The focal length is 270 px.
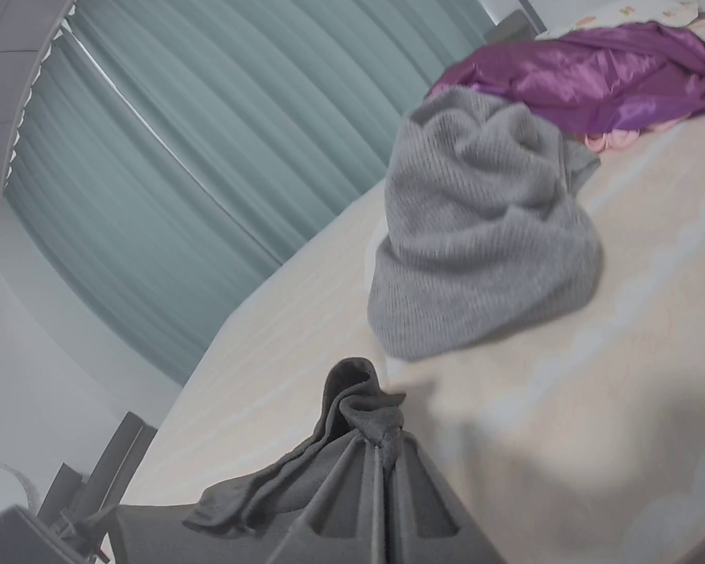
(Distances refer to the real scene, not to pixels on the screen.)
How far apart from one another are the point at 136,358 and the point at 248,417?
238.3cm

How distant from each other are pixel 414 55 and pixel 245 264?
1.456 meters

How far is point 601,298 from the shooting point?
0.099 m

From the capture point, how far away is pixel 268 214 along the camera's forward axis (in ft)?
4.672

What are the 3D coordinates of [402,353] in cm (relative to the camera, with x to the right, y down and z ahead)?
(3.2, 4.6, 16.8)

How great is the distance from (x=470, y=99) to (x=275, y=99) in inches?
52.68

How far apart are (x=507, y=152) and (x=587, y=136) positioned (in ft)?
0.520

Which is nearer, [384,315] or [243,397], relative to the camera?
[384,315]

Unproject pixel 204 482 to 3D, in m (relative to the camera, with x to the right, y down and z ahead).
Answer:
(-0.184, 0.235, 0.250)

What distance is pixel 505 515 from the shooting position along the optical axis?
0.068m

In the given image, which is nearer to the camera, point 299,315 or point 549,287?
point 549,287

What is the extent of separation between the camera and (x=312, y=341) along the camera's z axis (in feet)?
1.039

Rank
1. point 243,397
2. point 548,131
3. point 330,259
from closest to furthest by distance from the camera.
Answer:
point 548,131
point 243,397
point 330,259

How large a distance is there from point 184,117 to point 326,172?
83.9 cm

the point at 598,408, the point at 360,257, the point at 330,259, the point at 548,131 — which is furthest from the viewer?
the point at 330,259

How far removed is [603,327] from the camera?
0.296 ft

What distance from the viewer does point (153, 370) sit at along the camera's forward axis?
76.65 inches

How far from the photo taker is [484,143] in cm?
12.2

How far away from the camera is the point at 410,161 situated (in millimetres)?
151

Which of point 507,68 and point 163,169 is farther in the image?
point 163,169

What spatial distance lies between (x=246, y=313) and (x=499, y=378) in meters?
0.907

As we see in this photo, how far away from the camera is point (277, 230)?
146.4cm

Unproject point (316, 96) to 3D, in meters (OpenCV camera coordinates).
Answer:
(-0.187, -0.891, 1.146)
